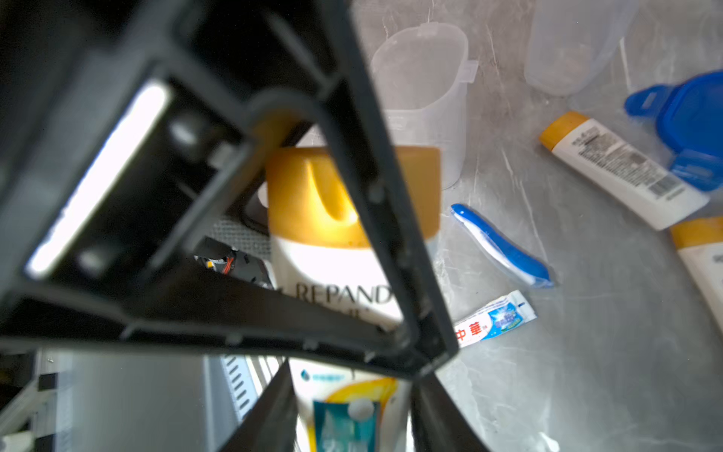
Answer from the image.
fingertip-to-toothbrush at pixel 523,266 lateral offset (millimeters; use signs: + is left) = -153
fingertip approach distance the toothbrush (millimeters) = 128
the bottle at pixel 621,162 side relative to gripper (left/right) = right
